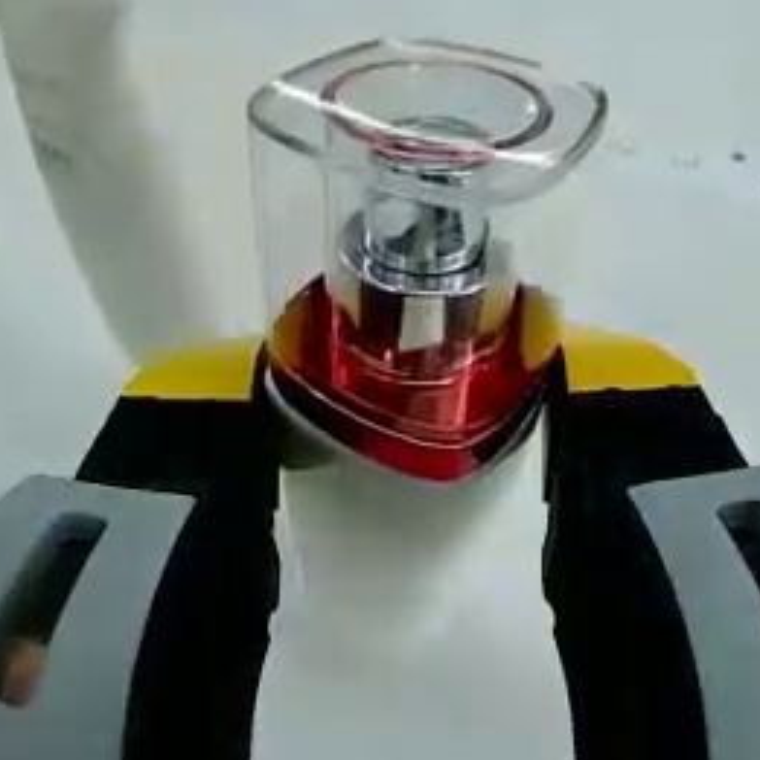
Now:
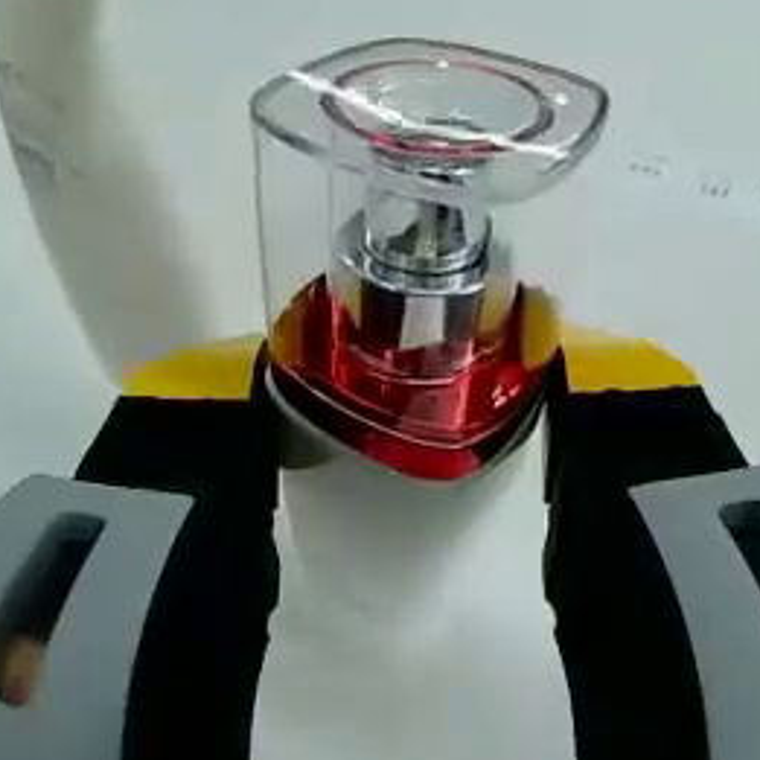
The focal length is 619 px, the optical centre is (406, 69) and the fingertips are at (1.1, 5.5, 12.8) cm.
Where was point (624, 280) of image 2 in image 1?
[607, 254]
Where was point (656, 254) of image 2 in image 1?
[637, 228]
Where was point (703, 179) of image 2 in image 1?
[674, 150]
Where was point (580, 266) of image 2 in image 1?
[573, 259]
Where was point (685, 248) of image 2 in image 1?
[665, 221]
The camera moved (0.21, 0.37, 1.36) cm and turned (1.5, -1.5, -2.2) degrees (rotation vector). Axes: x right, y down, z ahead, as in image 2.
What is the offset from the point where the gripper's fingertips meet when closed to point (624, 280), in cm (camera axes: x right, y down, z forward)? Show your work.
Same point in image 1: (607, 254)
Lens distortion: too large to triangulate
Estimated depth ≈ 26.9 cm
Right of the camera ≈ 10.4 cm
Down from the camera ≈ 10.1 cm
From the fingertips = (right, down, depth) − fingertips = (10.4, 10.1, 26.9) − (1.1, 5.5, 12.8) = (9.3, 4.6, 14.1) cm
Between the fingers? no
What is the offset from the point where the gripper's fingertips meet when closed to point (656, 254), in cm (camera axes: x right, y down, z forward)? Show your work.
Same point in image 1: (637, 228)
Lens distortion: too large to triangulate
Estimated depth ≈ 28.4 cm
Right of the camera ≈ 12.6 cm
Down from the camera ≈ 9.4 cm
From the fingertips = (right, down, depth) − fingertips = (12.6, 9.4, 28.4) − (1.1, 5.5, 12.8) = (11.5, 3.9, 15.6) cm
Between the fingers? no
